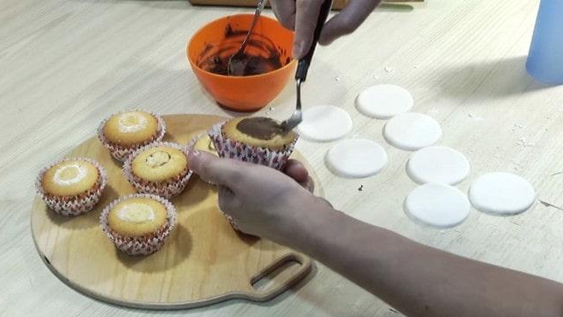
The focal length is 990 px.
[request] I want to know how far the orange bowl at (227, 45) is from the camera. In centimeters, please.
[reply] 108.8 centimeters
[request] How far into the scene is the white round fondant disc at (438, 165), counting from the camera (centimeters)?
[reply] 95.8 centimeters
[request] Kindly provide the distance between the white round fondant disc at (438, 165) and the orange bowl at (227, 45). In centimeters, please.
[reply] 27.8 centimeters
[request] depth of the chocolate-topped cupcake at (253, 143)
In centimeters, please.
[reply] 86.7 centimeters
